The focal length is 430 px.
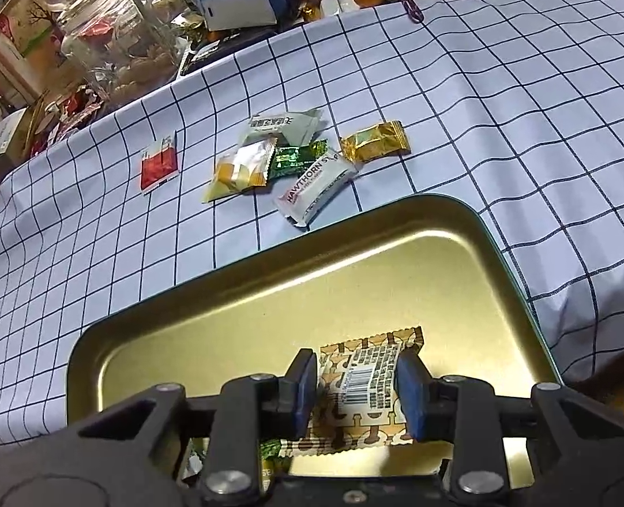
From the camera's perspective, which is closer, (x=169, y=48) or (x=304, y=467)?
(x=304, y=467)

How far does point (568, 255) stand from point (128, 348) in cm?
30.9

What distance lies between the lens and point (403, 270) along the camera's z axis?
0.26 metres

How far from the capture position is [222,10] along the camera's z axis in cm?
46.5

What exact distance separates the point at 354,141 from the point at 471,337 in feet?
0.57

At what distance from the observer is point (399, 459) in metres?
0.20

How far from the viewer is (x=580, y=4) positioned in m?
0.33

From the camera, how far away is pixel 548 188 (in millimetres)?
248

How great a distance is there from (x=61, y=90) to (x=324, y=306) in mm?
734

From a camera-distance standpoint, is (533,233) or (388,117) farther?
(388,117)

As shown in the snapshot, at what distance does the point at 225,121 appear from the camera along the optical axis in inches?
17.19

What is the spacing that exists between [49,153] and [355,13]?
41.8 centimetres

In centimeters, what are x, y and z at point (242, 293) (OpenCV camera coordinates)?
(-4.7, 2.6, 28.6)

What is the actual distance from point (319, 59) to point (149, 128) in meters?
0.21

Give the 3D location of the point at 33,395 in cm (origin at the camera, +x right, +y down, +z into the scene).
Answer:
(-27.8, 13.7, 34.3)

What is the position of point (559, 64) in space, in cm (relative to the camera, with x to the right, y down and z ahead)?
(20.9, -16.5, 30.1)

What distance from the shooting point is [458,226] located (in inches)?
9.85

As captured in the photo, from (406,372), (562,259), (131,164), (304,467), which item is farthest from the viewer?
(131,164)

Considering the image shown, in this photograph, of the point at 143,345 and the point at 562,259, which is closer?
the point at 562,259

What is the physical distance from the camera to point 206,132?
0.44m

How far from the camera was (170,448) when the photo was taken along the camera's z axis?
7.4cm

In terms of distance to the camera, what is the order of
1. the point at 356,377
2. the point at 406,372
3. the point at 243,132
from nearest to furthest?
the point at 406,372, the point at 356,377, the point at 243,132

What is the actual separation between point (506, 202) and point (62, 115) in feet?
2.17
